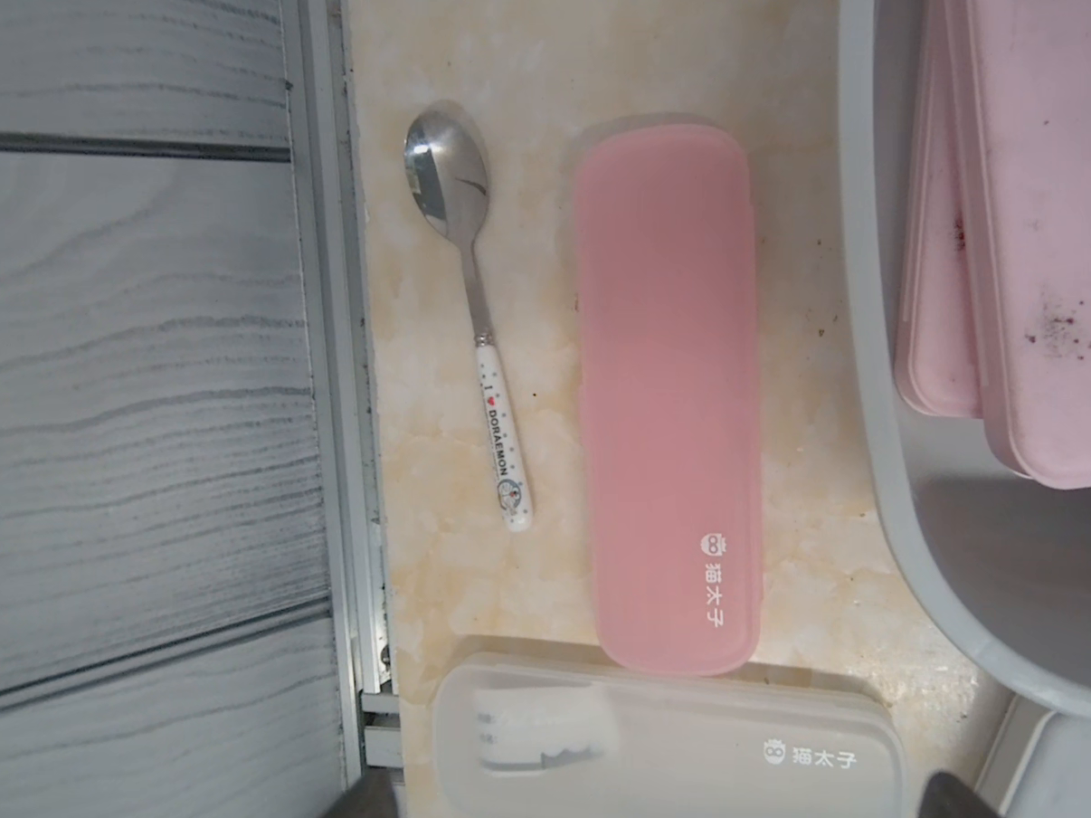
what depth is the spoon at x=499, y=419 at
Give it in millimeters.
278 millimeters
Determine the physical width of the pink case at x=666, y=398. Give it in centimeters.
7.6 centimeters
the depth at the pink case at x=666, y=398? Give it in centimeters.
25.3 centimeters
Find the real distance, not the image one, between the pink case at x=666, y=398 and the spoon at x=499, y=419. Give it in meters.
0.079 meters
